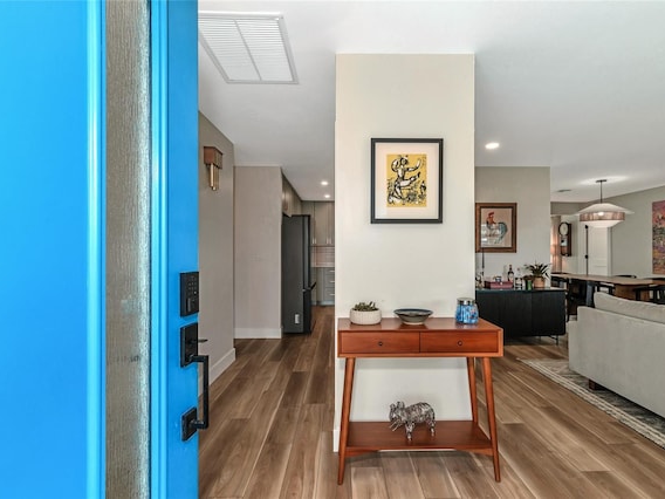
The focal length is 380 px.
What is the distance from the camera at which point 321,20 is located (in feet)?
6.68

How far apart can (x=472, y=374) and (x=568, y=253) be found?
8571mm

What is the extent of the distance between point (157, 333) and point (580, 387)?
146 inches

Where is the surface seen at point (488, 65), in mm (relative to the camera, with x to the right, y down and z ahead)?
(1047, -1234, 2496)

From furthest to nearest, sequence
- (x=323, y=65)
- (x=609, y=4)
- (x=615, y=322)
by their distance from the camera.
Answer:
(x=615, y=322) > (x=323, y=65) > (x=609, y=4)

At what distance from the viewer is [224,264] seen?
4.03 meters

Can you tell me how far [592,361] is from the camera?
3190 mm

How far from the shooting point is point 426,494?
1.87 meters

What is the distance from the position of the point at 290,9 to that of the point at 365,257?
142 centimetres

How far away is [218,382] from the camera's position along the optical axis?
3.57 metres

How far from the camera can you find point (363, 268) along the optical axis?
2.38m

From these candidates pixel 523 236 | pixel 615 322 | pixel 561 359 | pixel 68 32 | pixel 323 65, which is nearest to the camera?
pixel 68 32

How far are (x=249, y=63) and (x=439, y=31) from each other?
121cm

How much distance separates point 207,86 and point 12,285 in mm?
2769

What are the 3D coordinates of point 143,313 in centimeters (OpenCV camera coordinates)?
(-38, 13, 77)

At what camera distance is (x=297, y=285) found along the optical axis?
5538mm

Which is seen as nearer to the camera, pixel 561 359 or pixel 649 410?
pixel 649 410

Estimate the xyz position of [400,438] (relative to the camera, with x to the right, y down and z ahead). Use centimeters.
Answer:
(39, 106, 211)

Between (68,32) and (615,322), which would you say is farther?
(615,322)

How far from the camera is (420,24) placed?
2.06 metres

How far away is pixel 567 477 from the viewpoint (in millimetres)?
1979

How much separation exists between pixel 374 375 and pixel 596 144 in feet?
13.0

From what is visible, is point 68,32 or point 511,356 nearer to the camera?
point 68,32
